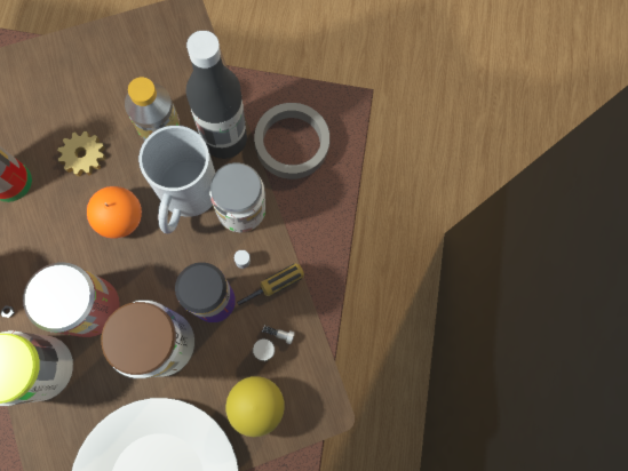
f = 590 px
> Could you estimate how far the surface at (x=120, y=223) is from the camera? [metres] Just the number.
0.697
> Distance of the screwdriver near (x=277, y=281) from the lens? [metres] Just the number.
0.723
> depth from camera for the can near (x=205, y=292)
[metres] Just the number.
0.602
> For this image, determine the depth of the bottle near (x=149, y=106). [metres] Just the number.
0.680
